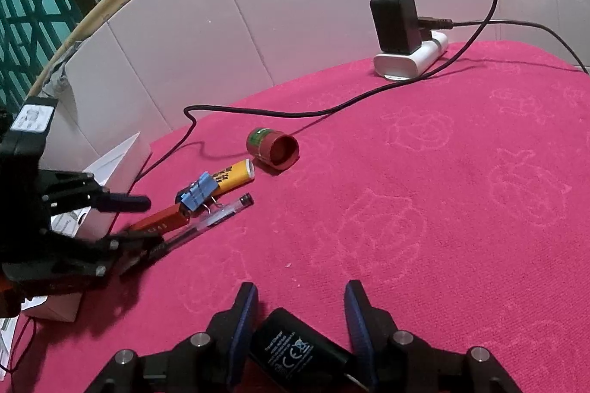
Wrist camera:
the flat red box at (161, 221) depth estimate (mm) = 202
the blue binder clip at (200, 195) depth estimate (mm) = 207
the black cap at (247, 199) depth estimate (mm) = 199
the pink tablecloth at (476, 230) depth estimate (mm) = 120
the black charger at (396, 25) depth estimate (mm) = 208
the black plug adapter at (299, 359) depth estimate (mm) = 94
